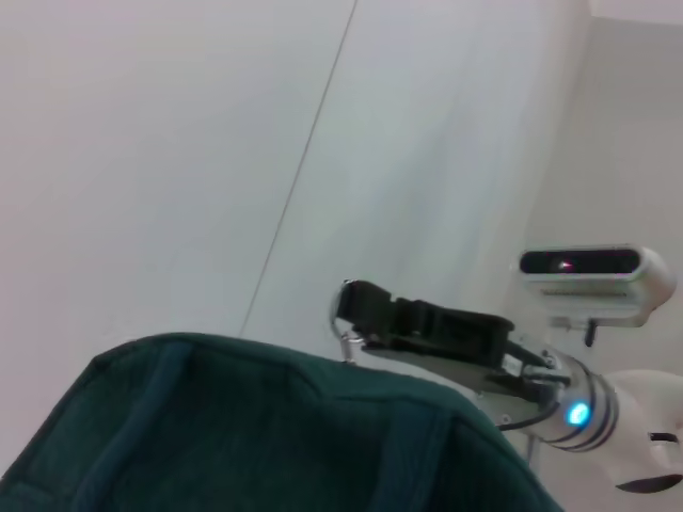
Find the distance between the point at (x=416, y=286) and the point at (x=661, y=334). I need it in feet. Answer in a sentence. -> The vector from the point at (x=416, y=286) to the point at (x=661, y=334) has a length of 2.4 feet.
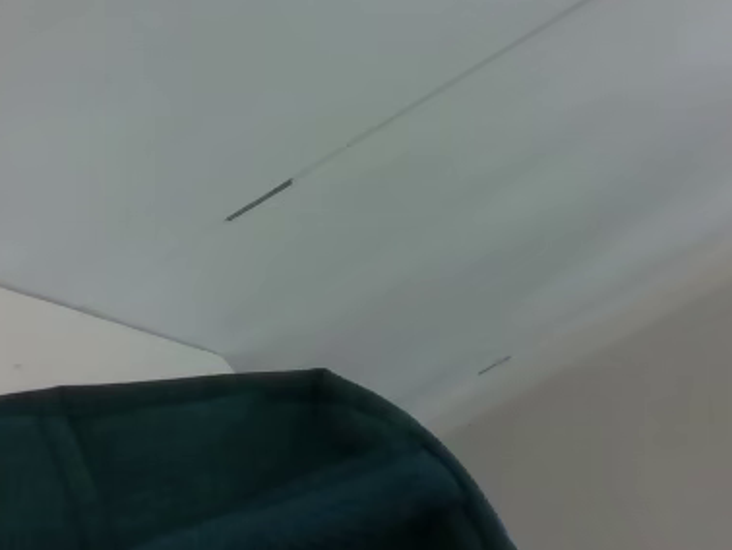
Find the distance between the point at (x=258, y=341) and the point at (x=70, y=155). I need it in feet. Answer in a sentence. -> The vector from the point at (x=258, y=341) to the point at (x=70, y=155) has a length of 1.2 feet.
